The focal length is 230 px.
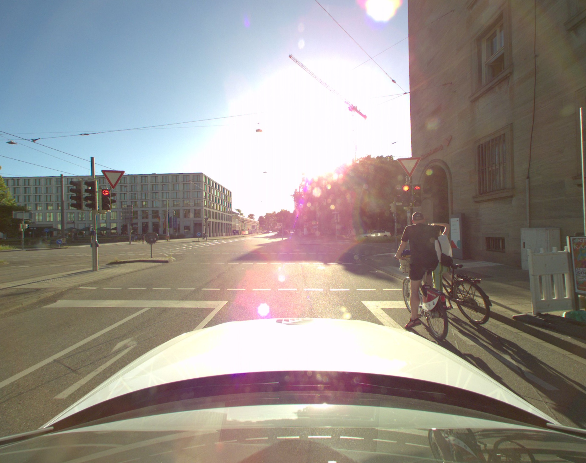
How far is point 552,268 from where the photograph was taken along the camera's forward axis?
3.72 metres

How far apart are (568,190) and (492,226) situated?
2624mm

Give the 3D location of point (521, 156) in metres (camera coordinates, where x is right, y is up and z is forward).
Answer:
(7.42, 2.42, 7.59)

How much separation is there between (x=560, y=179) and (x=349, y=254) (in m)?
10.0

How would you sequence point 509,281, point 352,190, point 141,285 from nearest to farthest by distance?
point 509,281, point 141,285, point 352,190

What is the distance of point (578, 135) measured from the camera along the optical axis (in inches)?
143

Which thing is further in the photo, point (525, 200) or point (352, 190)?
point (352, 190)

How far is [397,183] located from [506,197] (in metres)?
44.3

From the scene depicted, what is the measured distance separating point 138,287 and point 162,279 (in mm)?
1033

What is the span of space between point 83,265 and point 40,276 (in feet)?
9.19

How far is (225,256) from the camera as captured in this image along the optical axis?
14.8 m

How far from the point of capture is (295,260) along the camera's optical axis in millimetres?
12311

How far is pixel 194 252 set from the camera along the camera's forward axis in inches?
704

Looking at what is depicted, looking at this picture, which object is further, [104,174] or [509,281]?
[104,174]

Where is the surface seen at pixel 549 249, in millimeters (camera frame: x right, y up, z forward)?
(4095, -292, 3742)

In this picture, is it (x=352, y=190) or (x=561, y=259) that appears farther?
(x=352, y=190)

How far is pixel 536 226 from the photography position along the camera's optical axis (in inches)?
283

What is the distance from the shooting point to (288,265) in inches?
420

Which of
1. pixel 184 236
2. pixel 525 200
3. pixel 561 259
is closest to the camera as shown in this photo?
pixel 561 259

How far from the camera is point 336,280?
7.26m

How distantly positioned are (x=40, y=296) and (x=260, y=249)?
47.1 ft

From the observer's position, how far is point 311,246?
73.4 feet

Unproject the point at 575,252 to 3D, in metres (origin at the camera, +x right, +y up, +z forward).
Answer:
(4.39, -0.32, 3.64)
